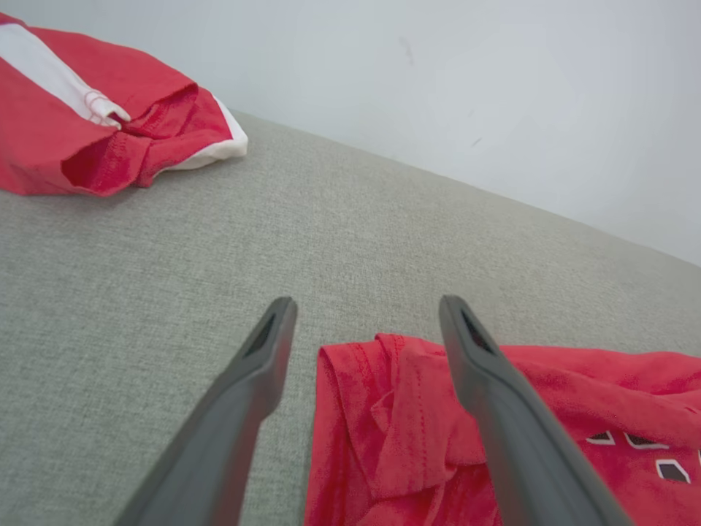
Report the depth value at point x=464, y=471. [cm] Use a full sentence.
The z-distance from the camera to point x=464, y=471 is 13.7 centimeters.

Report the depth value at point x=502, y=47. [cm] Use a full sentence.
The z-distance from the camera to point x=502, y=47 is 48.8 centimeters.

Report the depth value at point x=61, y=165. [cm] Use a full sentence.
The z-distance from the camera to point x=61, y=165 is 15.4 centimeters.

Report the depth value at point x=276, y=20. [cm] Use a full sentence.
The z-distance from the camera to point x=276, y=20 is 46.2 centimeters.

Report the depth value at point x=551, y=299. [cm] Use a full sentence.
The z-distance from the camera to point x=551, y=299 is 25.2 centimeters.

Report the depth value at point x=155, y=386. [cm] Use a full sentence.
The z-distance from the camera to point x=155, y=386 is 13.6 centimeters.

